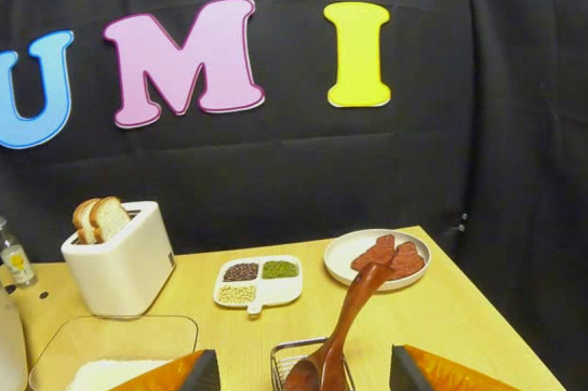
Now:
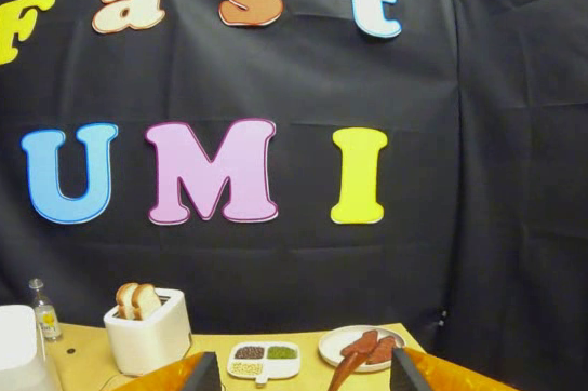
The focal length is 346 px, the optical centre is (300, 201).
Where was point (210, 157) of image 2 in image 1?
[179, 44]
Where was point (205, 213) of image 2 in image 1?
[179, 107]
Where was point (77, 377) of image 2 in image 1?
[47, 327]
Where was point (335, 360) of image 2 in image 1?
[346, 276]
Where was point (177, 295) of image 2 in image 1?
[150, 207]
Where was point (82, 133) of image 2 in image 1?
[35, 47]
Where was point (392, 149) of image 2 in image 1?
[396, 25]
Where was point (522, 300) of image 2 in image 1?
[556, 204]
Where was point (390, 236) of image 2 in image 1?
[399, 121]
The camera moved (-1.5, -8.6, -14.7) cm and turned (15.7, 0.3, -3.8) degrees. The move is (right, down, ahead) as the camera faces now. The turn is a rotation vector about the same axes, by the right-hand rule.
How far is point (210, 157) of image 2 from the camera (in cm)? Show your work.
Same point in image 1: (179, 44)
Lens distortion: too large to triangulate
Estimated depth ≈ 91.2 cm
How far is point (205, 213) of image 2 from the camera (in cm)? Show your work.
Same point in image 1: (179, 107)
Lens distortion: too large to triangulate
Estimated depth ≈ 91.9 cm
